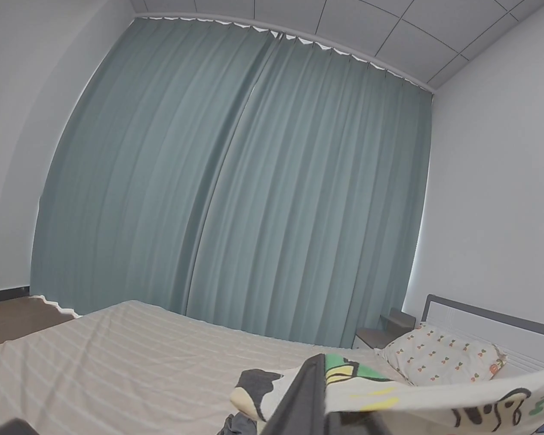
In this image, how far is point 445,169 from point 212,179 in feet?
5.930

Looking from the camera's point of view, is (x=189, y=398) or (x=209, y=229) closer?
(x=189, y=398)

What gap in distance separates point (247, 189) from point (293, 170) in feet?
1.197

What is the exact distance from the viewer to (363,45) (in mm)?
1718

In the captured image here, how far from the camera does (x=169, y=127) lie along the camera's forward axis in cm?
168.5

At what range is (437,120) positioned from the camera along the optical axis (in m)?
1.681

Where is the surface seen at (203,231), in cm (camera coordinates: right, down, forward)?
(-48.2, 9.4, 156.9)

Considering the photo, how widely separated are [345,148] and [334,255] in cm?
86.1

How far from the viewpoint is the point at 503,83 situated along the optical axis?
2.887 ft

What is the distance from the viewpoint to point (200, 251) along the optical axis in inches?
61.01

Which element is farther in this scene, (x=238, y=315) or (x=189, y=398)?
(x=238, y=315)

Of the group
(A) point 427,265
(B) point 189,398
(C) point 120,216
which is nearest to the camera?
(B) point 189,398

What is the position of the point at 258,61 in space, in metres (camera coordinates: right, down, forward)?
(-0.178, -1.369, 1.800)

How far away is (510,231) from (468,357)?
69.1 cm

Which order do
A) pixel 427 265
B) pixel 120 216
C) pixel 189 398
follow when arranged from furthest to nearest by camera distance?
1. pixel 120 216
2. pixel 427 265
3. pixel 189 398

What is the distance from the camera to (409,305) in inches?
57.46

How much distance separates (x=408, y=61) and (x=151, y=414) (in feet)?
9.394

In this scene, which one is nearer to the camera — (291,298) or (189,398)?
(189,398)

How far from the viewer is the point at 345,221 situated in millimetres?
1611

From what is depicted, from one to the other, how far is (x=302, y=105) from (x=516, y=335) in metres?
2.058

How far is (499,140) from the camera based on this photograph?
0.901 m

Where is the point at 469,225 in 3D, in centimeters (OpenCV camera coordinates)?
(122.6, 1.9, 105.3)

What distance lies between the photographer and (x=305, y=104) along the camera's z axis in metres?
1.742
